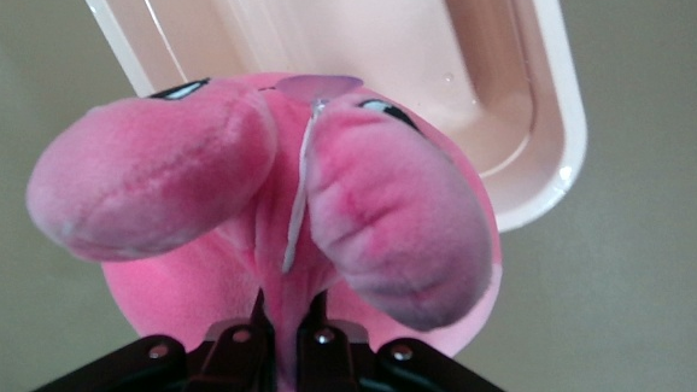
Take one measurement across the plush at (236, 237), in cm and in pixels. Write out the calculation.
True size ≈ 13.3 cm
Edges: (102, 269), (480, 182)
Size in pixels = √((480 - 102)² + (269 - 182)²) = 388 px
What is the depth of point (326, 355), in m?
0.110
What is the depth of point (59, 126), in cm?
45.5
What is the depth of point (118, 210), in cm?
9.9
